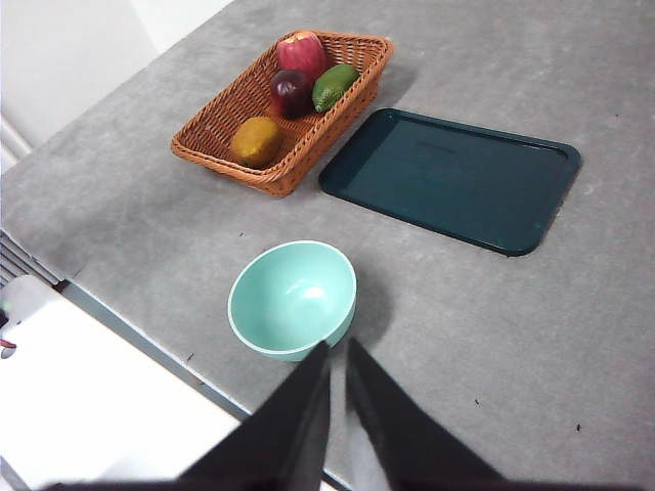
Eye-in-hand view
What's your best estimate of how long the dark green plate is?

27 cm, roughly.

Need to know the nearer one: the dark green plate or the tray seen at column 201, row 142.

The dark green plate is closer.

